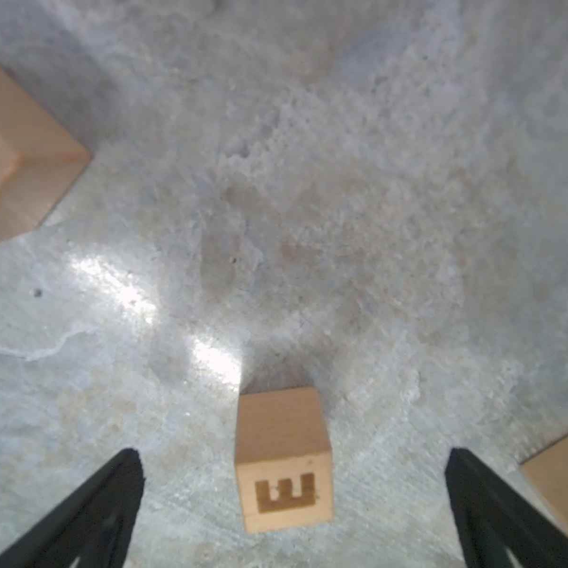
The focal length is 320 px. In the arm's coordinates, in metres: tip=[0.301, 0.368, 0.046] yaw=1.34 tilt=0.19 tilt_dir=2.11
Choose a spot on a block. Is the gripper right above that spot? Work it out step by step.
Block: at (283, 450)
Spot straight below the gripper: (300, 454)
Gap right in the image ≈ -0.006 m
Gap up in the image ≈ 0.002 m
Image right, in the arm's axes = (cos(yaw), sin(yaw)) = (cos(1.34), sin(1.34)) = (0.229, 0.973)
Image up, in the arm's axes = (-sin(yaw), cos(yaw)) = (-0.973, 0.229)
Move = gap right * image right + gap up * image up = -0.006 * (0.229, 0.973) + 0.002 * (-0.973, 0.229) = (-0.003, -0.005) m
New position = tip + move = (0.301, 0.368) + (-0.003, -0.005) = (0.298, 0.363) m
Distance to move = sqrt((-0.003)^2 + (-0.005)^2) = 0.006 m
Lined up (within 0.02 m)? 0.006 < 0.02, so yes
